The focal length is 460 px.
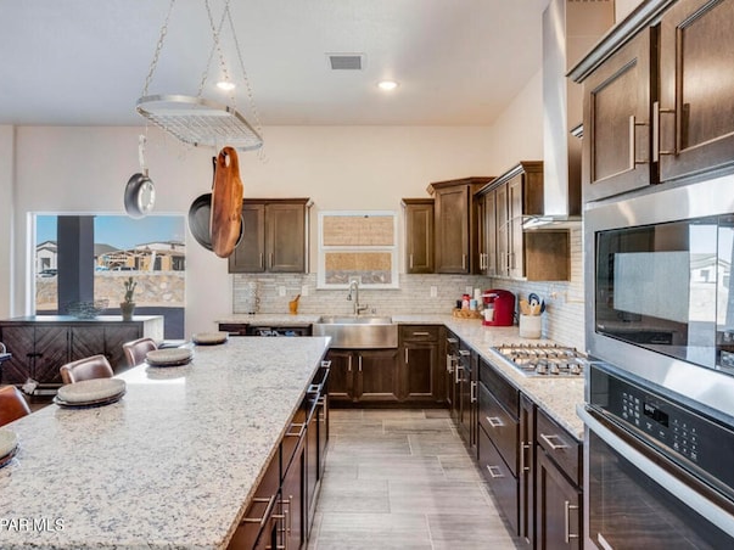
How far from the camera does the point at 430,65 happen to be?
3550 millimetres

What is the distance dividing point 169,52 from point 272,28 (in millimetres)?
898

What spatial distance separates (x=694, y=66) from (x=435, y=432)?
3.49 meters

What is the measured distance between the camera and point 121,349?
4.58 m

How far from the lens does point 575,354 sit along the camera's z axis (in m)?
2.78

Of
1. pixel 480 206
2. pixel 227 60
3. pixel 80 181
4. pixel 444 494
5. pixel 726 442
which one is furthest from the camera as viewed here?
pixel 80 181

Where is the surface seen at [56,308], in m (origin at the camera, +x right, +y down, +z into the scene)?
(-3.74, 0.40, 5.44)

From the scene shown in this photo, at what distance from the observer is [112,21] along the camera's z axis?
2.92 meters

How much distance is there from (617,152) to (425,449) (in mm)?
2895

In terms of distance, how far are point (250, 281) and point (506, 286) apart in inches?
110

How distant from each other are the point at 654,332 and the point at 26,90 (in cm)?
514

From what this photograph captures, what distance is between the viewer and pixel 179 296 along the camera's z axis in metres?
5.27

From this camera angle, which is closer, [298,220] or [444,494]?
[444,494]

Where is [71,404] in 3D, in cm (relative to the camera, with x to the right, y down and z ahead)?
(-104, 46, 159)

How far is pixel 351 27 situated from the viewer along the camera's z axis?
118 inches

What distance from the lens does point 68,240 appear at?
5403mm

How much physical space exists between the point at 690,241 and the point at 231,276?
473cm

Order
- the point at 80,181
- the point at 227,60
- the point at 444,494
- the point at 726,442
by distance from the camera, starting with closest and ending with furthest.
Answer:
the point at 726,442
the point at 444,494
the point at 227,60
the point at 80,181

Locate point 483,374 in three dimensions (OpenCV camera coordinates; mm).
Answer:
(746, 634, 2917)

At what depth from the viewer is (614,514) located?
1262 mm

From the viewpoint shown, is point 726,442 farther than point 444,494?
No

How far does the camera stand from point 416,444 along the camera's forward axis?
3674mm

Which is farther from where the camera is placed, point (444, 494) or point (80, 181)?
point (80, 181)
